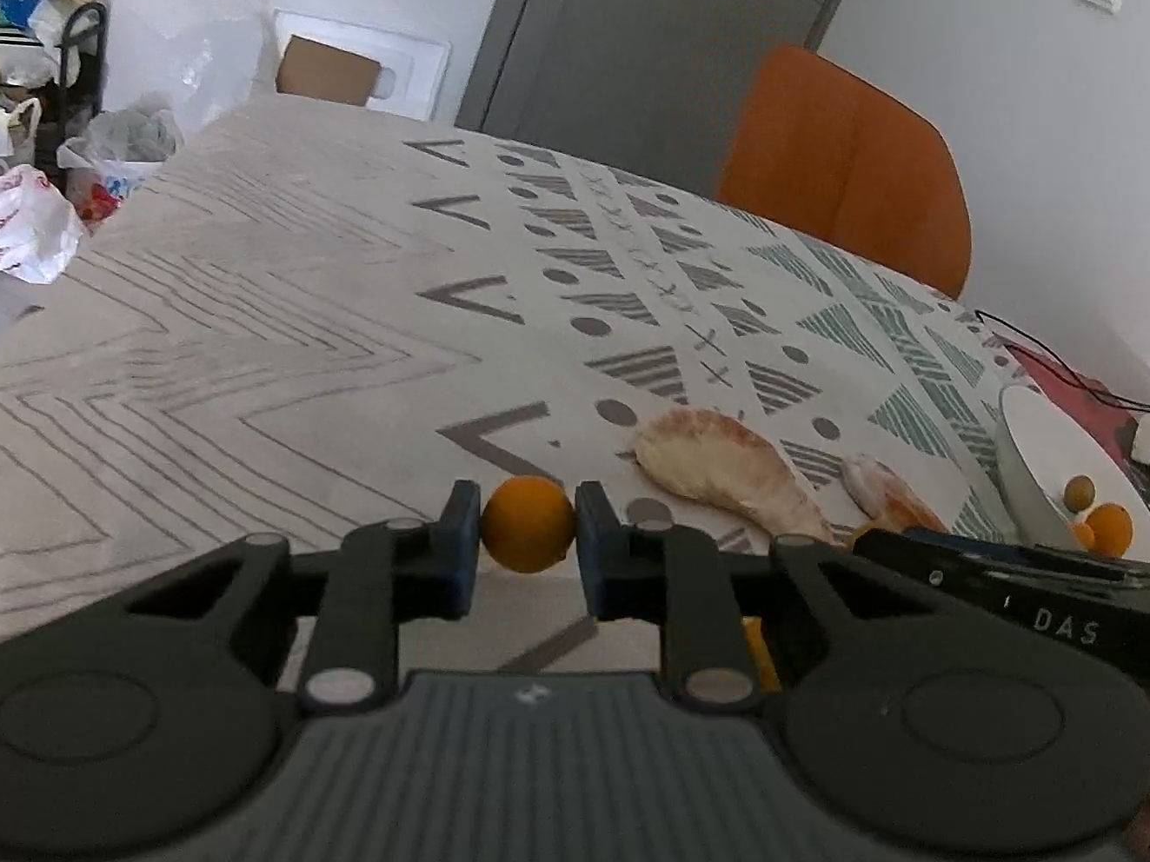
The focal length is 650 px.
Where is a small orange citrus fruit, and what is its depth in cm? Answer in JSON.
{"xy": [528, 522], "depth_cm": 13.5}
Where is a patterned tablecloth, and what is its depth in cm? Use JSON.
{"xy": [235, 303], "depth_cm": 22.7}
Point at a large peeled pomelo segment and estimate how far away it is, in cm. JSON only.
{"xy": [721, 473], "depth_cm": 23.1}
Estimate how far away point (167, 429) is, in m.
0.172
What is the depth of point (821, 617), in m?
0.070
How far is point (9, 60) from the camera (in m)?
1.069
